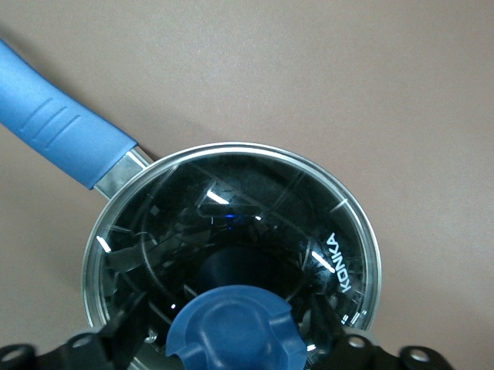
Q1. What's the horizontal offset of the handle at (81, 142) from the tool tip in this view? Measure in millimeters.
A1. left: 78 mm

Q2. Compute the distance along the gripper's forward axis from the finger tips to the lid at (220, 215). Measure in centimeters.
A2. about 1.5 cm

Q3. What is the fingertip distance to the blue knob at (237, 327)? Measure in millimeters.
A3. about 38 mm

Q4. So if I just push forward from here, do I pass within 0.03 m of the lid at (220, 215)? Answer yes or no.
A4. no

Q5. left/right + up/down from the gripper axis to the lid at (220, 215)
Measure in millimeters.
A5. left: 7 mm / up: 45 mm

